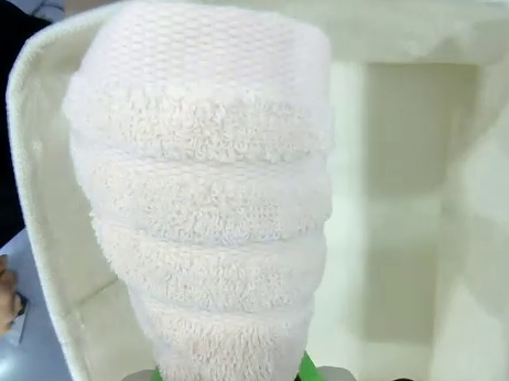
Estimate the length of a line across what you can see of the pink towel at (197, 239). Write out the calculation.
Actual span ≈ 5.9 cm
Edges: (97, 238), (325, 242)
Span in pixels = √((325 - 97)² + (242 - 238)²) = 228 px
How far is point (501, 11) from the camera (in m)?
0.095
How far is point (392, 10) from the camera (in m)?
0.117
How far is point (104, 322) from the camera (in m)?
0.201
